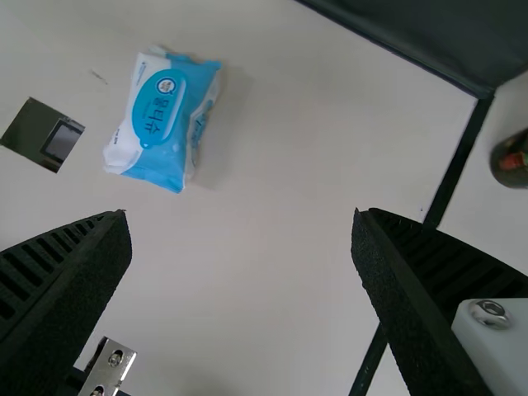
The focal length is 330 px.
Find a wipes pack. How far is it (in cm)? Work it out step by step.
Location: (161, 120)
Opposite edges: (126, 105), (203, 129)
Size in pixels = √((203 - 126)² + (129 - 105)²) = 81 px
True size ≈ 7.9 cm
Depth = focal length · true size / size in pixels = 330 · 7.9 / 81 = 32.2 cm
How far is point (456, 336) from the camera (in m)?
0.062
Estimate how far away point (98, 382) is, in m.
0.315
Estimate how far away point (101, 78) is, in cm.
36.2
